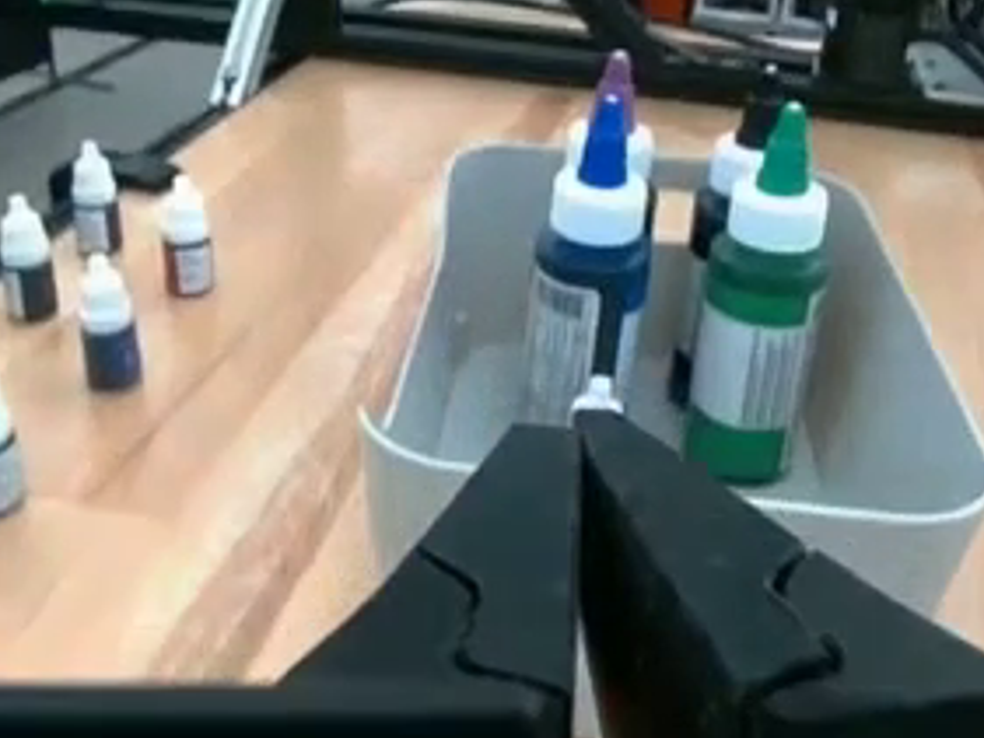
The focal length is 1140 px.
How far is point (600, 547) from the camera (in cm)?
8.8
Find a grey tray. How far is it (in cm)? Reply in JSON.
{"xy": [901, 473], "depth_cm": 29.0}
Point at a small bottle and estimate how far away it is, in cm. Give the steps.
Location: (187, 236)
Opposite edges: (179, 176), (192, 294)
Apparent span = sqrt((192 - 179)^2 + (294 - 176)^2) = 119 px
Physical span ≈ 4.8 cm
Depth = focal length * physical span / apparent span = 1140 * 4.8 / 119 = 46.0 cm
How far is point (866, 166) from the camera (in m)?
0.62
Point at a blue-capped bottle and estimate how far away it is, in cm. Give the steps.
Location: (590, 253)
Opposite edges: (538, 255), (646, 267)
Apparent span = sqrt((646 - 538)^2 + (267 - 255)^2) = 109 px
Physical span ≈ 3.2 cm
Depth = focal length * physical span / apparent span = 1140 * 3.2 / 109 = 33.5 cm
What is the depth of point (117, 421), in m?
0.38
